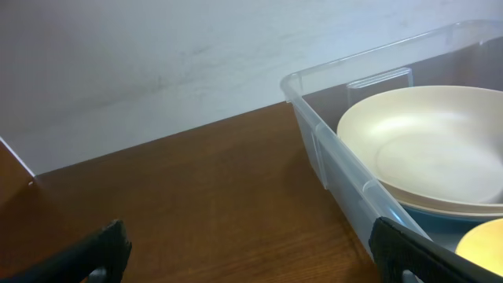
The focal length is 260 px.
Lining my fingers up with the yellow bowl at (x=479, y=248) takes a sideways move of 15.5 centimetres to the right.
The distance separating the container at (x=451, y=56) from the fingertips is 41.1 centimetres.
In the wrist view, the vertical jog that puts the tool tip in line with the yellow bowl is 6.7 centimetres down.
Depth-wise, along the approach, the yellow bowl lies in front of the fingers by 5.2 centimetres.
